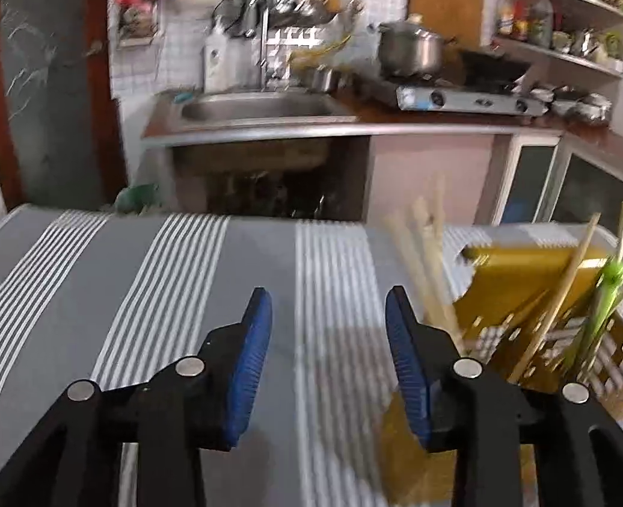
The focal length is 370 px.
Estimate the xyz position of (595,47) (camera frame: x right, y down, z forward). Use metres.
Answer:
(1.357, -0.934, 1.171)

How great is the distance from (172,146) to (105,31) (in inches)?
25.99

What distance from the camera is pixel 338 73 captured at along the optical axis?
50.51 inches

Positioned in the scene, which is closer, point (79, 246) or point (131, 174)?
point (79, 246)

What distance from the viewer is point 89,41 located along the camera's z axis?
3.372ft

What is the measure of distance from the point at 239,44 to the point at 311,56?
0.923ft

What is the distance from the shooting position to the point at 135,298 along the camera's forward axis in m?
0.35

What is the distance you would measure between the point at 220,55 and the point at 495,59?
39.77 inches

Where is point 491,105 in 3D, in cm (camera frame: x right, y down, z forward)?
(62.7, -50.1, 110.3)

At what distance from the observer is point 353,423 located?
26.7 centimetres

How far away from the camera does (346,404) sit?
281 mm

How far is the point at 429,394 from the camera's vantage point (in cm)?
7.3

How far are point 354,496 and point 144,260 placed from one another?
331mm

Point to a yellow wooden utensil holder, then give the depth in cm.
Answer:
(556, 342), 21.3 cm

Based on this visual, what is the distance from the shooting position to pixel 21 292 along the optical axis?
12.95 inches

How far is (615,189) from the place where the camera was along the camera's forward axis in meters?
1.03

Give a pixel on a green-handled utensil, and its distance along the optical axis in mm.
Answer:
(605,306), 184 mm

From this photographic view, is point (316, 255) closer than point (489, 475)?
No

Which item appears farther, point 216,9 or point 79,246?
point 216,9
